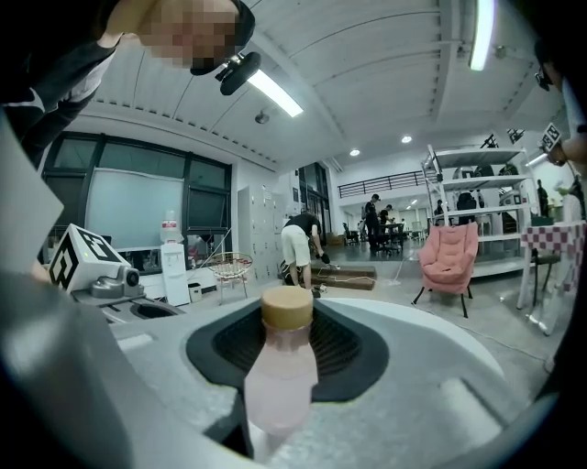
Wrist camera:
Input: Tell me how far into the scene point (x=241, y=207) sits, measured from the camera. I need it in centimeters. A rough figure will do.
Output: 256 cm
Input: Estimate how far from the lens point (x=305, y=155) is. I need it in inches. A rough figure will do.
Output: 120 in
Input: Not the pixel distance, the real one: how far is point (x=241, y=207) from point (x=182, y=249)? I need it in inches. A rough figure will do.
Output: 52 in
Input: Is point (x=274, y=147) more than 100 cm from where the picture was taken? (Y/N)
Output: Y
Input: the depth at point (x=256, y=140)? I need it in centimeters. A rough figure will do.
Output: 251 cm
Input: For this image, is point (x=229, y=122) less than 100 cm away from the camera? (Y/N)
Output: N
